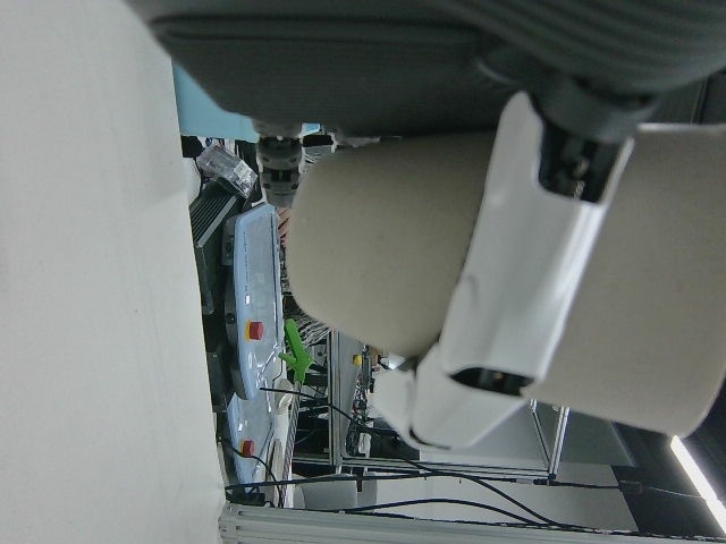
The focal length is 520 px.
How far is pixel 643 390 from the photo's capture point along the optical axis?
0.092 metres

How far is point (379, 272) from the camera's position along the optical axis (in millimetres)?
105

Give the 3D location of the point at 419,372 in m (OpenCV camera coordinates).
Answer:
(0.011, 0.020, 0.104)

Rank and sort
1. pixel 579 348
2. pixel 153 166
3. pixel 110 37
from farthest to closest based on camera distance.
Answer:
pixel 153 166 → pixel 110 37 → pixel 579 348

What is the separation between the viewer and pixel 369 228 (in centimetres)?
10.6

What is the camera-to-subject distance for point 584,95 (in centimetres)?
6.8

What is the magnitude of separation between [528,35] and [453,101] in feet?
0.090

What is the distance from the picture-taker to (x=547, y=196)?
75 millimetres

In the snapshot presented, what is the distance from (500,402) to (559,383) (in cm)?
1.3

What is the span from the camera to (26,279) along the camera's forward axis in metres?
0.364

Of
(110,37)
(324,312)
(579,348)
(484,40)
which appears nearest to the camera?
(484,40)

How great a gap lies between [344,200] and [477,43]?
4.5 centimetres

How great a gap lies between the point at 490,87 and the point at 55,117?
0.397m

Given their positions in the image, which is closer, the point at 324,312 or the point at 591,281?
the point at 591,281

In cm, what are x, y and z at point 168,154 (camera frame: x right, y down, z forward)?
(-21.1, -12.3, 56.2)

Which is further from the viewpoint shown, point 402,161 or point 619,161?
point 402,161

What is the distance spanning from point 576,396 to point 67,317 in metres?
0.413

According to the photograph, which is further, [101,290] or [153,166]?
[153,166]

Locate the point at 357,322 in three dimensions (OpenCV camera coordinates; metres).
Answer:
(-0.002, 0.011, 0.113)

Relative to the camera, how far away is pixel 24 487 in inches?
14.50

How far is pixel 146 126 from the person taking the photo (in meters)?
0.515

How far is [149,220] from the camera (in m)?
0.528

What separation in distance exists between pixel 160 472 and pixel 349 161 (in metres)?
0.570
